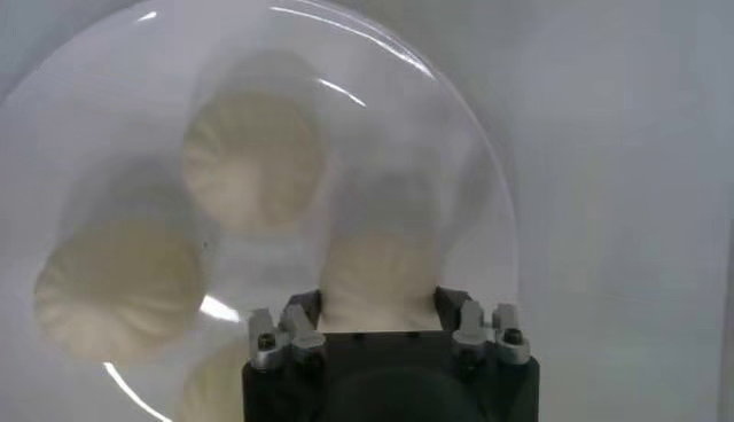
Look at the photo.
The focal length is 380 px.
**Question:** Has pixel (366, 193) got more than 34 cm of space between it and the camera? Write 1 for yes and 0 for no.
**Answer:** 0

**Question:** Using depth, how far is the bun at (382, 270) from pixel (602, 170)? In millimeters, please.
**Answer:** Approx. 188 mm.

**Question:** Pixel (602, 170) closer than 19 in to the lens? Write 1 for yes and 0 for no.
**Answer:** 1

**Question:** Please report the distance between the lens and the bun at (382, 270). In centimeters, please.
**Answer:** Approx. 23.7 cm.

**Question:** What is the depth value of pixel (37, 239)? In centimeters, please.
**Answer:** Approx. 21.9 cm.

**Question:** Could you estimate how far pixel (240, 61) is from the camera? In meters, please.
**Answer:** Approx. 0.231 m.

